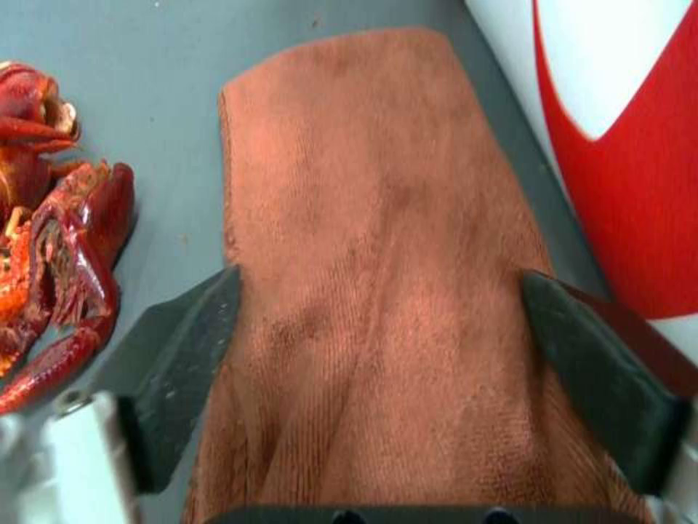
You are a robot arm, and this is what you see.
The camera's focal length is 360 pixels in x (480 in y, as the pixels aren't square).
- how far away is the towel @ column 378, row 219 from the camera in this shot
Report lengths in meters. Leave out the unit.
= 0.139
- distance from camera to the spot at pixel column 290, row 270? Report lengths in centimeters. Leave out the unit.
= 13.2
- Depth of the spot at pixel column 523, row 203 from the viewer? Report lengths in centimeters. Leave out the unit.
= 14.7
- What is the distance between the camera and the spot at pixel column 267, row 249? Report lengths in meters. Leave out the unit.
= 0.138
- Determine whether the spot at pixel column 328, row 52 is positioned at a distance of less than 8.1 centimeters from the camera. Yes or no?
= No.
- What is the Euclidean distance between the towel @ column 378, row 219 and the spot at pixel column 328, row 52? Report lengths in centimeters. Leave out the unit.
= 9.0
